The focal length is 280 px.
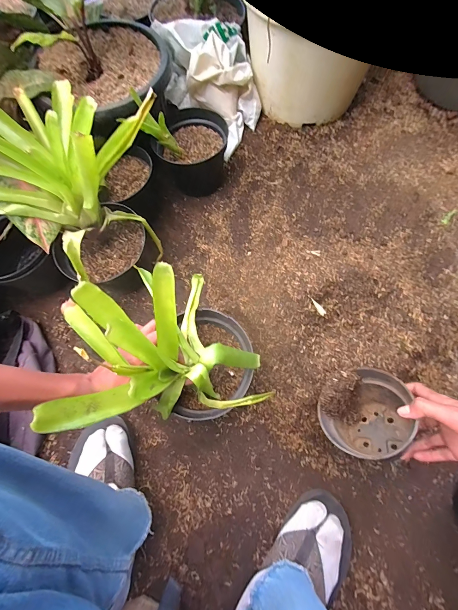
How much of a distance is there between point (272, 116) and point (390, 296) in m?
0.604

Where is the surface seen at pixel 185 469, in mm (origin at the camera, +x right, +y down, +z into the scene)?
(-80, 304, 510)

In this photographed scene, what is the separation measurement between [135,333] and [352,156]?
0.756m

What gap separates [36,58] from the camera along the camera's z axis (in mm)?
582

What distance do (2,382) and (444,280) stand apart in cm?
78.6

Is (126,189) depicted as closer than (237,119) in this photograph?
Yes

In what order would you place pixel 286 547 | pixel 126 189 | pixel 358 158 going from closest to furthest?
pixel 286 547 → pixel 126 189 → pixel 358 158

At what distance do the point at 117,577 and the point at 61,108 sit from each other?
693 millimetres

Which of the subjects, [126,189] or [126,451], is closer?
[126,451]

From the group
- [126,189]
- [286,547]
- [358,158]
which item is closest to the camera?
[286,547]

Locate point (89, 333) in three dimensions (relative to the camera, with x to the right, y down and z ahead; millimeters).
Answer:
(-175, 36, 348)

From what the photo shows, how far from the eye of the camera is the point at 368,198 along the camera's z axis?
69.3 cm

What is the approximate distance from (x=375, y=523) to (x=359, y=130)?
92.2cm

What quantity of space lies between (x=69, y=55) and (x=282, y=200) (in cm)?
56.3

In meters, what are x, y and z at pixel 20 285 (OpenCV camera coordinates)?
(-0.455, -0.043, 0.603)

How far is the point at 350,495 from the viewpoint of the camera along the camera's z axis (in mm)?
495

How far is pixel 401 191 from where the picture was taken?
693 millimetres

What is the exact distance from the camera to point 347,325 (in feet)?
1.681

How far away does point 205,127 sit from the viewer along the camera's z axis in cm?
66.2

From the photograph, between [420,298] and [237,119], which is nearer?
[420,298]

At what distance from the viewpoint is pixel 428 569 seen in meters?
0.456

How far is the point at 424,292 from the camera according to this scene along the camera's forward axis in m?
0.564

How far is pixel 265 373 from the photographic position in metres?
0.535
